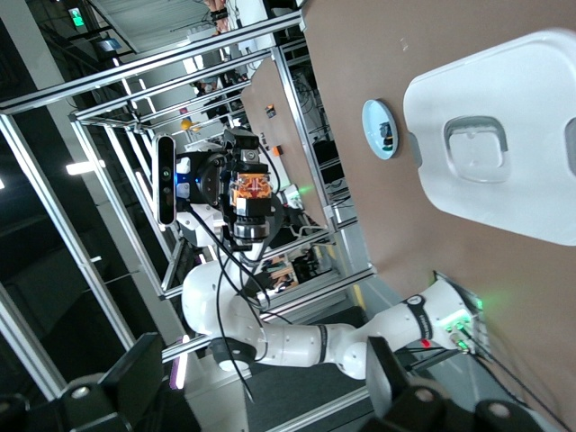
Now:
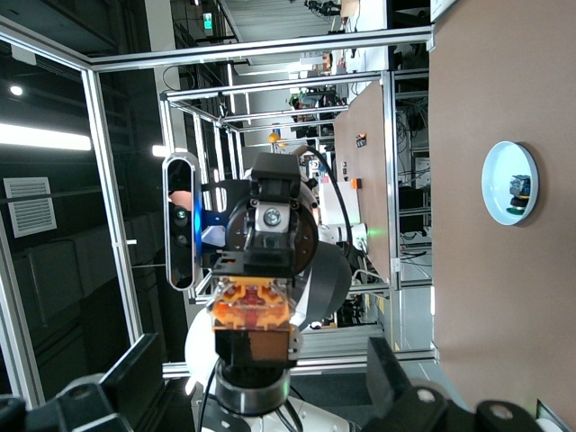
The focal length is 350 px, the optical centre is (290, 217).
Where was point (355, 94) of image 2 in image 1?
[253, 69]
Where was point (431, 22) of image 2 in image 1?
[298, 6]
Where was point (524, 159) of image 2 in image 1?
[383, 111]
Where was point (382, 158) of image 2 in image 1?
[292, 123]
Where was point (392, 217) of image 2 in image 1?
[315, 172]
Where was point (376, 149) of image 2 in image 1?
[285, 116]
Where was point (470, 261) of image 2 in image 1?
[374, 191]
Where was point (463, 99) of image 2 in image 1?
[337, 69]
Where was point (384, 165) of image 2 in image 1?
[295, 128]
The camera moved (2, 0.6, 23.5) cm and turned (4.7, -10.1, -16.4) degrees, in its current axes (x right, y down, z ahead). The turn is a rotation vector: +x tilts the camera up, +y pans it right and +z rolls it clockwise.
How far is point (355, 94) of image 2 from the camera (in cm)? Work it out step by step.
In image 1: (253, 69)
Lens distortion: small
Without the rotation = (253, 69) rotated by (-4.7, 10.1, 16.4) degrees = (353, 105)
Shift in y = 105 − 94 = 11 px
Pixels from centre = 105 − 217 = -112 px
Depth = (focal length × move down − pixels from centre × move ahead) ÷ shift = (350 × 0.6 − (-112) × 23.5) ÷ 11 = (210 − (-2632)) ÷ 11 = 2842 ÷ 11 = 258.4 cm
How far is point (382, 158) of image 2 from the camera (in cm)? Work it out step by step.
In image 1: (292, 123)
Lens distortion: small
Without the rotation = (292, 123) rotated by (-4.7, 10.1, 16.4) degrees = (376, 164)
Shift in x = 376 − 382 = -6 px, too small to triangulate
Depth ≈ 194.0 cm
